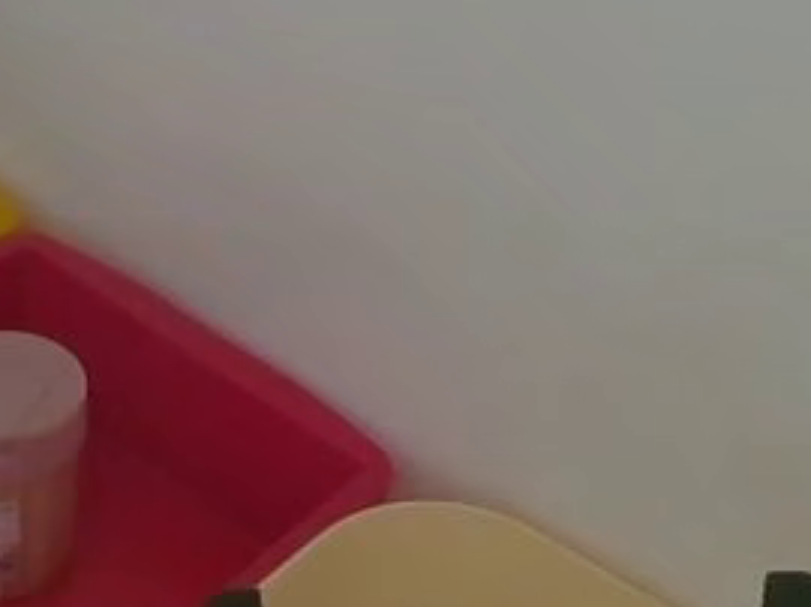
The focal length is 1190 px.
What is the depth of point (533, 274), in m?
0.359
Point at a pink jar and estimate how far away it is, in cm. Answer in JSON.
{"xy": [4, 398], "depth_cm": 35.9}
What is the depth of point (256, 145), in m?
0.398
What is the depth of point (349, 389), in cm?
41.8
